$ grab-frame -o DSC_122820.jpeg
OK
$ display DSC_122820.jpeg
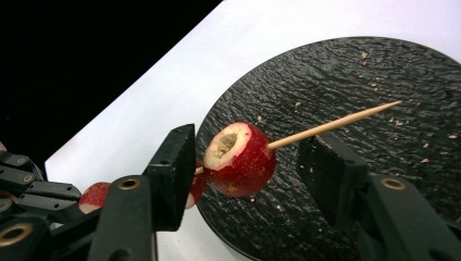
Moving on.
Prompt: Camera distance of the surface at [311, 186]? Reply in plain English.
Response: The z-distance from the camera to the surface at [311, 186] is 0.096m.

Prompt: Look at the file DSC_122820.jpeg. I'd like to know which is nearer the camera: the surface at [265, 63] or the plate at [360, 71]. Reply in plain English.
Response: Of the plate at [360, 71] and the surface at [265, 63], the one nearer the lens is the plate at [360, 71].

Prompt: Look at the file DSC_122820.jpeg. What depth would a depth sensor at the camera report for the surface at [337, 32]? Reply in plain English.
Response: The surface at [337, 32] has a depth from the camera of 0.274m.

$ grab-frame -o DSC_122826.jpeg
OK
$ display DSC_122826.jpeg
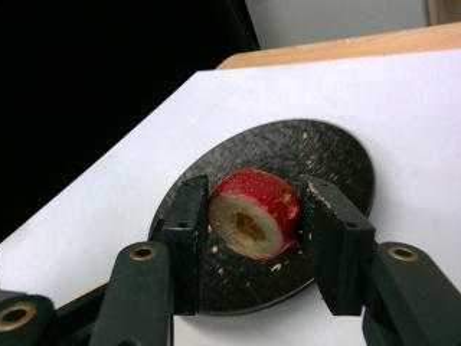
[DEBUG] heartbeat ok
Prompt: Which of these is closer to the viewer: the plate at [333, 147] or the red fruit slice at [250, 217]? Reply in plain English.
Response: Between the plate at [333, 147] and the red fruit slice at [250, 217], the one that comes first in depth is the red fruit slice.

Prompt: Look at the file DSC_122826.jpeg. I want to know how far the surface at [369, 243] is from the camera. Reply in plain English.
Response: The camera's distance to the surface at [369, 243] comes out to 0.070m.

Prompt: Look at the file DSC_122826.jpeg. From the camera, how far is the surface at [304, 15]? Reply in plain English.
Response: The camera's distance to the surface at [304, 15] comes out to 1.298m.

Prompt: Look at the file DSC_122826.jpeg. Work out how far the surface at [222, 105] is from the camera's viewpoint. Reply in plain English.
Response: The surface at [222, 105] is at a depth of 0.492m.

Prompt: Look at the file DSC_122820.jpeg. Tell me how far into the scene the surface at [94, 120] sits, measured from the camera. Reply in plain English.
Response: The surface at [94, 120] appears at a camera distance of 0.477m.

